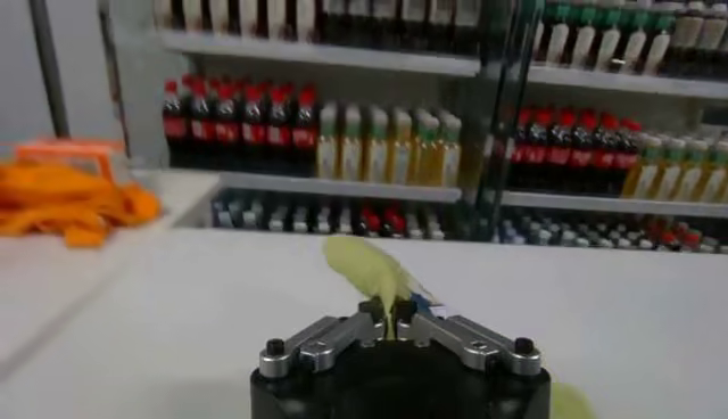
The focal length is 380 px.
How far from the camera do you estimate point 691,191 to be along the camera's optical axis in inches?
46.70

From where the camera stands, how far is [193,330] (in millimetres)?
383

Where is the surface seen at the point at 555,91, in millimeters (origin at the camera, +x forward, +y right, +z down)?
(1334, 685, -442)

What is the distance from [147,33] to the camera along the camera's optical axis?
3.199 ft

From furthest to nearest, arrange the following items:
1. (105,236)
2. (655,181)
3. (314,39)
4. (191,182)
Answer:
(655,181) > (314,39) > (191,182) > (105,236)

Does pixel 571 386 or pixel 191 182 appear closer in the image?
pixel 571 386

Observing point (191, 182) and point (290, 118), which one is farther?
point (290, 118)

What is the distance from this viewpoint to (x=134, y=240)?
0.54 m

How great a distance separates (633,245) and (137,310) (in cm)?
141.4

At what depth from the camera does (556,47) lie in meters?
1.04

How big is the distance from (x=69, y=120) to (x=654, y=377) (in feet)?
6.78

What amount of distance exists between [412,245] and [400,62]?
604 millimetres

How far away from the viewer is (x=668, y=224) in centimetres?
133.4

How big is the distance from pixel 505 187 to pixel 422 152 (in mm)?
281

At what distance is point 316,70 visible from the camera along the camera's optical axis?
50.58 inches

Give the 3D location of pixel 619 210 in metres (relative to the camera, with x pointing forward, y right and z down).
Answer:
(1.170, 0.802, -0.017)

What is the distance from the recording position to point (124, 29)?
0.91 meters

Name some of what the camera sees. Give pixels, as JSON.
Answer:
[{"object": "green T-shirt", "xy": [366, 272]}]
